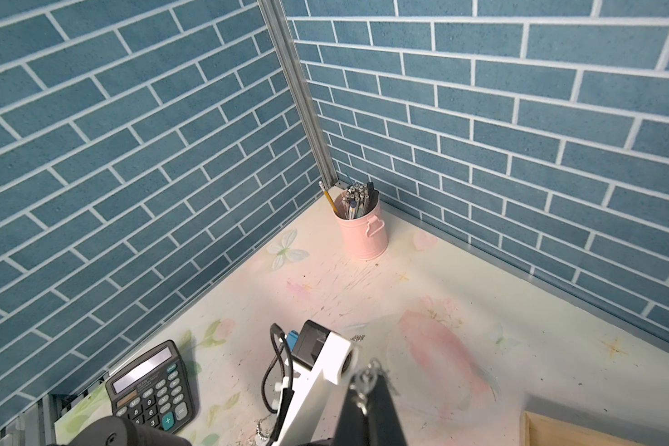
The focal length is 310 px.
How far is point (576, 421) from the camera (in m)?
0.40
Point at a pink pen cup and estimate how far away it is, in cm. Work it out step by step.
Pixel: (363, 232)
Endpoints: (343, 238), (385, 227)
Size in pixels = √((385 - 343)² + (238 - 227)²) = 43 px
Physical size ≈ 8.6 cm
Depth = focal length × physical size / size in pixels = 310 × 8.6 / 43 = 62.0 cm
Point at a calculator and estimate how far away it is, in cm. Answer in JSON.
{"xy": [148, 389], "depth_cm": 52.8}
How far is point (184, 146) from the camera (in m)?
0.61
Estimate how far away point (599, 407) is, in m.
0.41
